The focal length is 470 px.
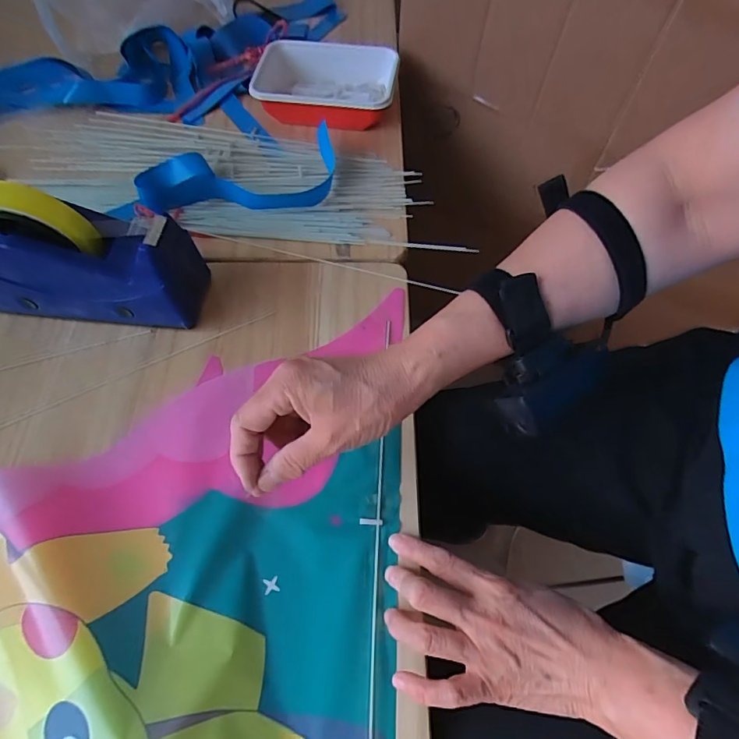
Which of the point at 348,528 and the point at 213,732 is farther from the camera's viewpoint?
the point at 348,528

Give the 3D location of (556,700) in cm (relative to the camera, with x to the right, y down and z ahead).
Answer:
(11.2, 19.8, 28.0)

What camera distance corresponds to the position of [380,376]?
0.28 m

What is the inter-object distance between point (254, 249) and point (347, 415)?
279mm

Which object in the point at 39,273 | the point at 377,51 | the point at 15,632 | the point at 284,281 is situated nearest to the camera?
the point at 15,632

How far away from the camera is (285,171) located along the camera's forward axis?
0.53 m

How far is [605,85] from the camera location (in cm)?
50.3

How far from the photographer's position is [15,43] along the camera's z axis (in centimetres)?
55.6

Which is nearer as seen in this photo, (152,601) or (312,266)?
(152,601)

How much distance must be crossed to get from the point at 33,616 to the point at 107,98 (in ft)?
1.93

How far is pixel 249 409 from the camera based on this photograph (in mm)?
281

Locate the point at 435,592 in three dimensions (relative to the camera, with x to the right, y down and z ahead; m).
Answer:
(0.042, 0.141, 0.295)

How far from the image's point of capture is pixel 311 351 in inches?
16.97

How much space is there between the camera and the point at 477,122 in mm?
621

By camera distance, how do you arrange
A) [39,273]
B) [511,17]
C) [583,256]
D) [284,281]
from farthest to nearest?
[511,17], [284,281], [39,273], [583,256]

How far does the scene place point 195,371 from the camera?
1.393ft

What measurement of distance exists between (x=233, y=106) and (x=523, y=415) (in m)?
0.54

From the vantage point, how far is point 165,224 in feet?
1.26

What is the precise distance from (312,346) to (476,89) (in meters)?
0.41

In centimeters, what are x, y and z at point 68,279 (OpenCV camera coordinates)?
(-25.0, -7.5, 38.8)

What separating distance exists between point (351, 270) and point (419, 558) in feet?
0.92

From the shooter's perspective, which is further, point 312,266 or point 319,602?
point 312,266

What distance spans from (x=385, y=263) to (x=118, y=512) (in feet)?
1.07
